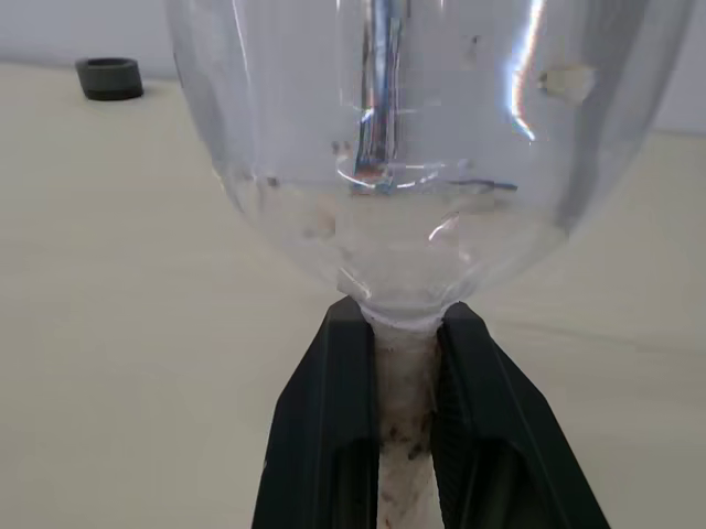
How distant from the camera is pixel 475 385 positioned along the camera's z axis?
6.6 cm

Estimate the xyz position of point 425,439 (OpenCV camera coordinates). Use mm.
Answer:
(15, 32, 80)

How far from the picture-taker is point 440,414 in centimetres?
7.4

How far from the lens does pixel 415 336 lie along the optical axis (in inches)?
2.97

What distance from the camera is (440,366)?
0.076 metres

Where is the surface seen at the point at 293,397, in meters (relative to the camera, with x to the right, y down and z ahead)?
(-0.008, 0.020, 0.066)

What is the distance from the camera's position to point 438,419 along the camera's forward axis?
0.245ft

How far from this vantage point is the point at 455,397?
67 millimetres

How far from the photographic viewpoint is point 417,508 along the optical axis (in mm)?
85

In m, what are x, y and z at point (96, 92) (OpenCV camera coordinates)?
(-0.275, -0.192, 0.472)

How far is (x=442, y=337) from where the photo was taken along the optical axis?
75 mm

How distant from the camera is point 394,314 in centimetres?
7.6
